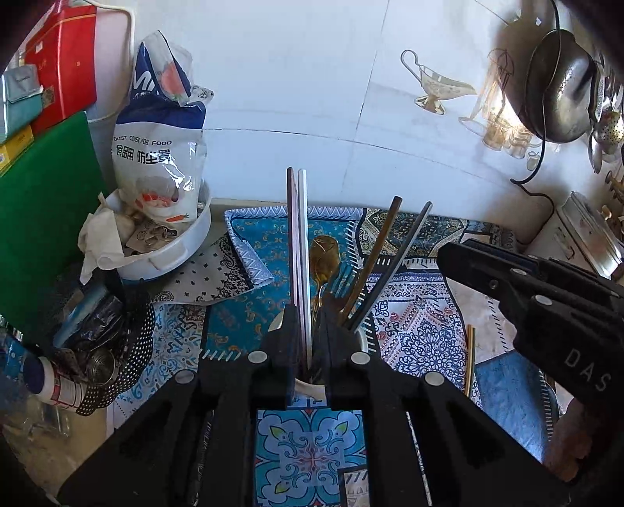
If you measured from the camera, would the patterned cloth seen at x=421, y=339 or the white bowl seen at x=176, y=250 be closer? The white bowl is nearer.
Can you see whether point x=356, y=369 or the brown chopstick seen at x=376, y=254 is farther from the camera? It's the brown chopstick seen at x=376, y=254.
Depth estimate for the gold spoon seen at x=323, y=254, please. Close to 20.4 cm.
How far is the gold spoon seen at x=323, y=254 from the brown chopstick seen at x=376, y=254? Roughly 4.9 cm.
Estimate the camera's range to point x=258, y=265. Looks like 33.1 cm.
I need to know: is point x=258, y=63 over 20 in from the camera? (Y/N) N.
